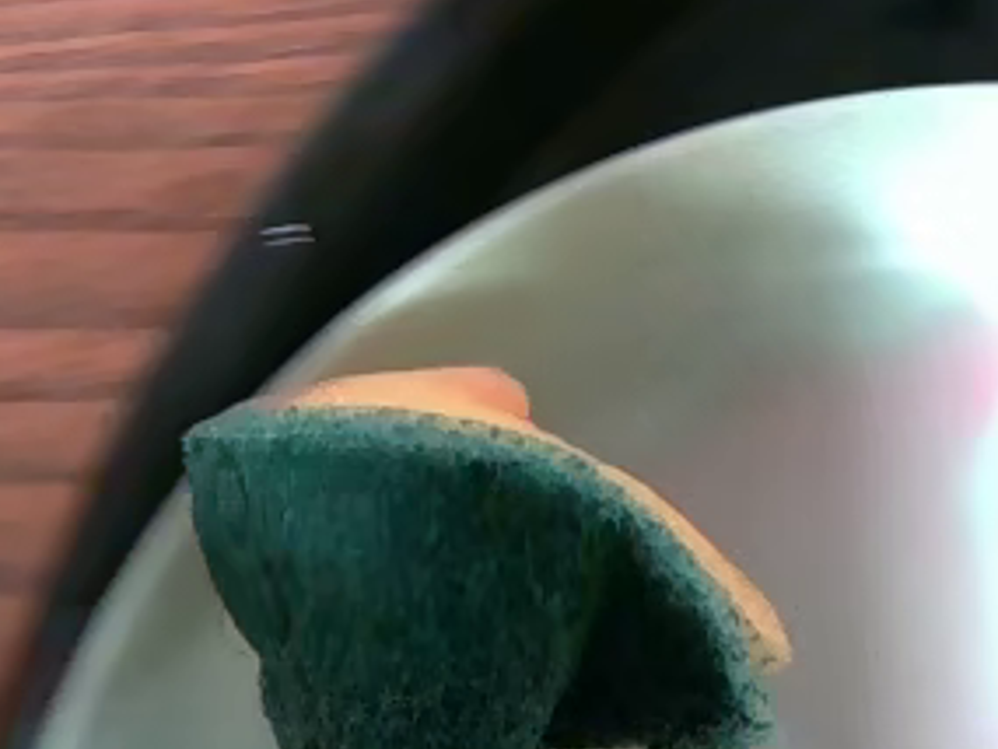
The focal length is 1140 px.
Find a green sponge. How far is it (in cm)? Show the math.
Pixel: (488, 617)
Edge pixels: (280, 742), (721, 580)
Size in the image = √((721 - 280)² + (742 - 580)²) = 470 px
True size ≈ 3.5 cm
Distance from the camera = focal length × true size / size in the image = 1140 × 3.5 / 470 = 8.5 cm
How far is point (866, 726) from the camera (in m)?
0.118
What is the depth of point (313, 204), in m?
0.138
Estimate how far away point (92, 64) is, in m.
0.148
